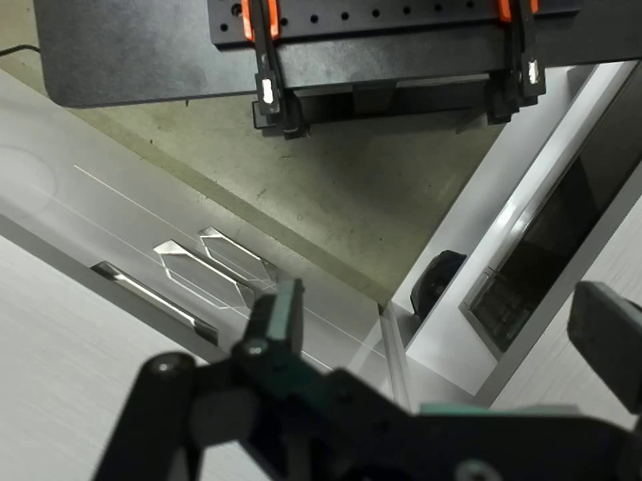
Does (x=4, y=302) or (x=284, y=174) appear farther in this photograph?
(x=284, y=174)

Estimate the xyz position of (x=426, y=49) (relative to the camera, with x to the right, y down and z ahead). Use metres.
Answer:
(0.089, -0.161, 0.409)

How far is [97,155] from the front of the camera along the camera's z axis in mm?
1086

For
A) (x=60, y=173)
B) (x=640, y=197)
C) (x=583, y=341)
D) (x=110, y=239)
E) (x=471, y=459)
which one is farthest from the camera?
(x=60, y=173)

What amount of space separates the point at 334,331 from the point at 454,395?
0.758ft

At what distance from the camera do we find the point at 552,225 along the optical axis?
663 millimetres

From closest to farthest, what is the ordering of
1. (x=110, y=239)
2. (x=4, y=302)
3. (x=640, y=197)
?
(x=640, y=197) → (x=4, y=302) → (x=110, y=239)

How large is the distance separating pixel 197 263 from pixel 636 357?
2.329ft

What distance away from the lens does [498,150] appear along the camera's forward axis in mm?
1206

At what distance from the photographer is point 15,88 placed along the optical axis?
1.243m

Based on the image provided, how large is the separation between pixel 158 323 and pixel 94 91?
0.223 meters

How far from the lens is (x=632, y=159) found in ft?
1.679

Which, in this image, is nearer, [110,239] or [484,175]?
[110,239]

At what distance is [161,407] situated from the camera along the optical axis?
0.314ft

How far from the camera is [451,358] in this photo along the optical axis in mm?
873

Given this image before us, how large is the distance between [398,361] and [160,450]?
2.600 ft

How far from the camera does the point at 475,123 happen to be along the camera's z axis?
1307 millimetres

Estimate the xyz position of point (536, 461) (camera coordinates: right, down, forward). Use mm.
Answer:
(37, 38, 83)

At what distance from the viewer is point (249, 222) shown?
4.513ft

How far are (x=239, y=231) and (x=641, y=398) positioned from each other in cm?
110.9

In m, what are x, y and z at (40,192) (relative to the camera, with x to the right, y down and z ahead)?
(-0.391, -0.068, 0.705)

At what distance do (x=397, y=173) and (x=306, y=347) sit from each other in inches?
29.54

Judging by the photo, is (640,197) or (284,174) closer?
(640,197)
